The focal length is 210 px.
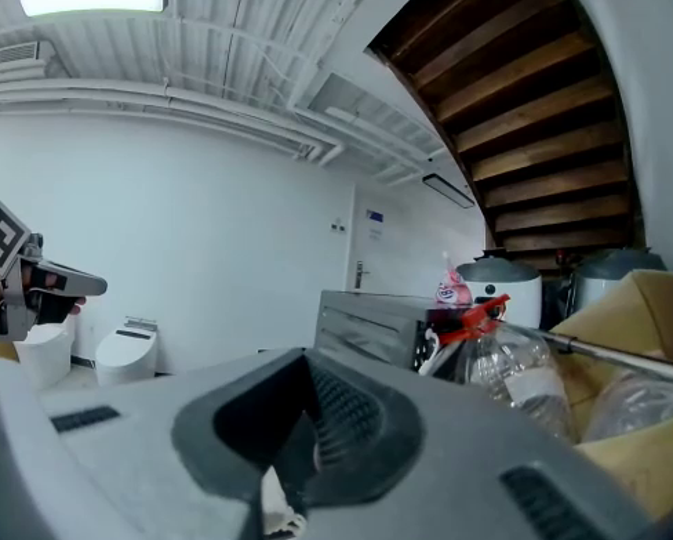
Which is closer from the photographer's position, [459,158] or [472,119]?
[472,119]

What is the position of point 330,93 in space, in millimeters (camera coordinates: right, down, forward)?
(-11, -1591, 1504)

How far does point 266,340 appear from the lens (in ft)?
6.513

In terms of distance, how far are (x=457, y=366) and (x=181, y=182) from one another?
7.353 ft

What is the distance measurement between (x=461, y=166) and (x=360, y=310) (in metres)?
1.500

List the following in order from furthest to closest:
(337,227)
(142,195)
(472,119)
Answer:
(337,227) → (142,195) → (472,119)

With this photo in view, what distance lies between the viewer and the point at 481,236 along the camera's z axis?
428.3cm

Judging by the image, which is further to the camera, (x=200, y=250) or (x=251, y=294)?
(x=251, y=294)

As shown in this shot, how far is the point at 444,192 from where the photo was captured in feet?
8.898

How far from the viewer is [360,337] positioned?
0.651 metres

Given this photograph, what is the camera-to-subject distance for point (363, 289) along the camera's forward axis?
8.498 ft

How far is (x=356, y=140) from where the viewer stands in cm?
206.1

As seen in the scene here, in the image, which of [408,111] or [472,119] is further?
[408,111]

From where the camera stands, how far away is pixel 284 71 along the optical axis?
125.0 cm

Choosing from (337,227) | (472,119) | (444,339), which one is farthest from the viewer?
(337,227)

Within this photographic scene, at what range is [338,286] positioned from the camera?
7.865ft

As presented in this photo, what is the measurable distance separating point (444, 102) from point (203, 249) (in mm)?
2305

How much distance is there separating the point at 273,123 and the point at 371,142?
38.33 inches

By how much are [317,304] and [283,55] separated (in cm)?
236.0

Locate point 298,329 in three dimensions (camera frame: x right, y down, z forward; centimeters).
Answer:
(-39.3, 63.6, 216.1)

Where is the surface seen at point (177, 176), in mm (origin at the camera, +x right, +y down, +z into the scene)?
(-1451, -848, 1455)

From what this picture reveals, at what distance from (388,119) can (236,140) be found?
1.591m

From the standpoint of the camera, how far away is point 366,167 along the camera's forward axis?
2.587 meters
